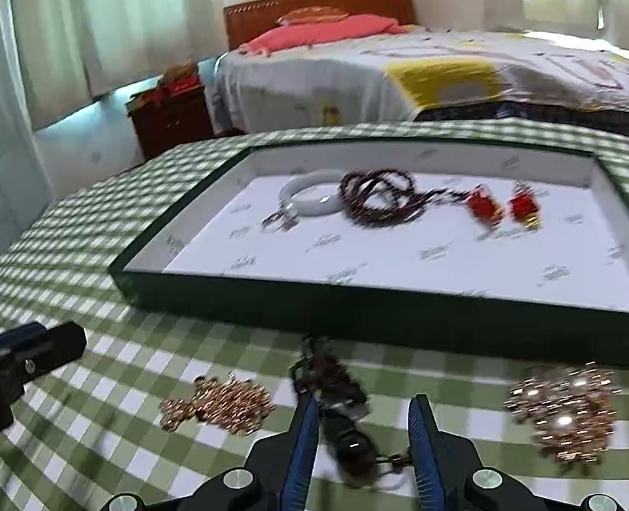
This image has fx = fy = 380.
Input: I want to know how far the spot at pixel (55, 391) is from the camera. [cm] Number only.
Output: 19.8
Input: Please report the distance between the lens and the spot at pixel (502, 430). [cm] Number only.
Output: 12.8
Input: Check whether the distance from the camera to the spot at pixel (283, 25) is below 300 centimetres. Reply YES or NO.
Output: YES
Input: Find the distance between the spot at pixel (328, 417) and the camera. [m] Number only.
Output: 0.143
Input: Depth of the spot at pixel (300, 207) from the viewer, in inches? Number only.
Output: 11.9
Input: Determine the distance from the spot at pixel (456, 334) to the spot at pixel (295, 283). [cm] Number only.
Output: 7.6
